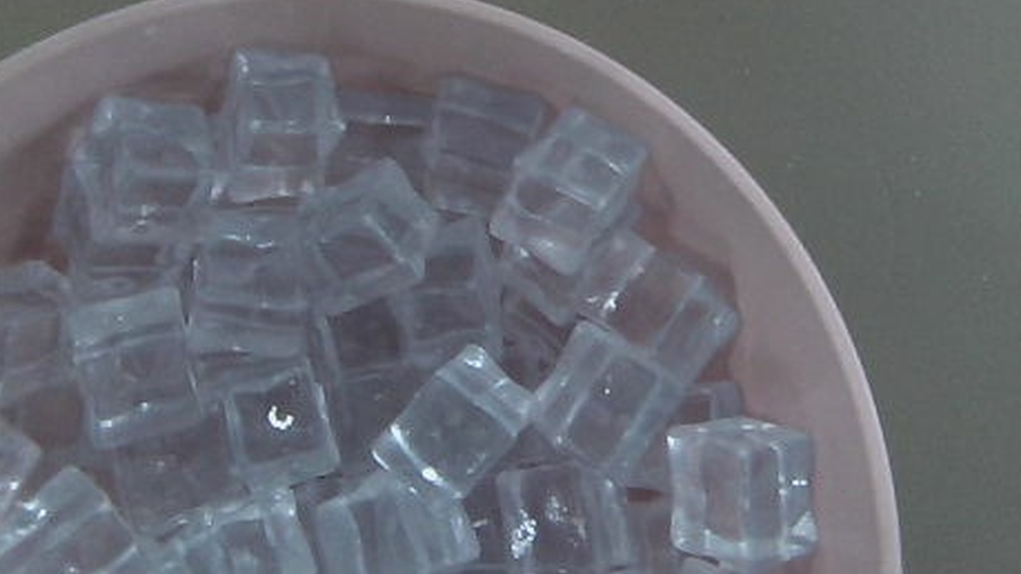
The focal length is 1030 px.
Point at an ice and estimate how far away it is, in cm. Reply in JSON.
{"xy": [739, 468], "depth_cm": 19.7}
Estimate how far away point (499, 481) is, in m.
0.207
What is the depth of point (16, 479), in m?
0.201
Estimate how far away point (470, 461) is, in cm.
20.2
